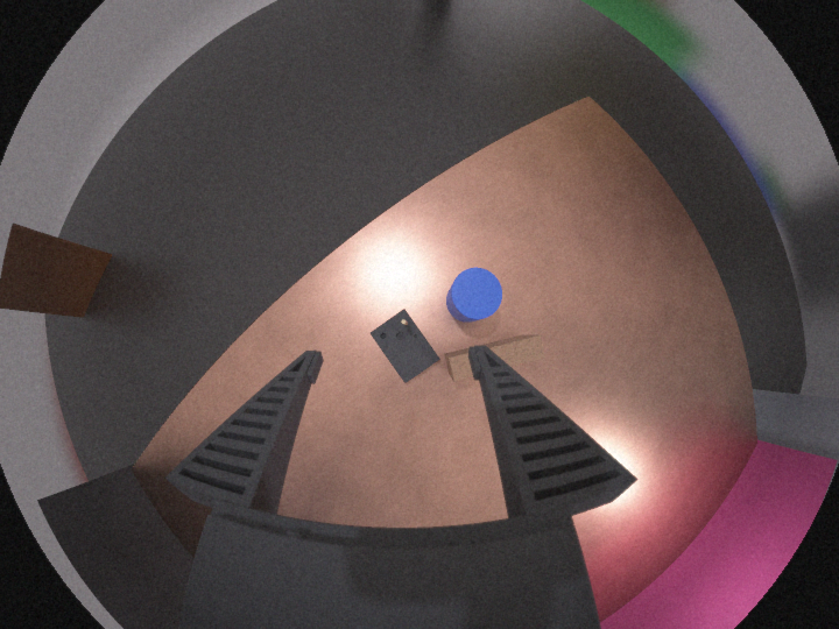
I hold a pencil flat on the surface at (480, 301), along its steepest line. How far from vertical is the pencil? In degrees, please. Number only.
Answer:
90
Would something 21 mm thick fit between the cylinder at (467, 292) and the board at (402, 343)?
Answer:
yes
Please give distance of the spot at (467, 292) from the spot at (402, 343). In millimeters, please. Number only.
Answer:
99
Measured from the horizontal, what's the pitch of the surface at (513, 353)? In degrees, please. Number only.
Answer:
0
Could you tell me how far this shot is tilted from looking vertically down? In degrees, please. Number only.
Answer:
4
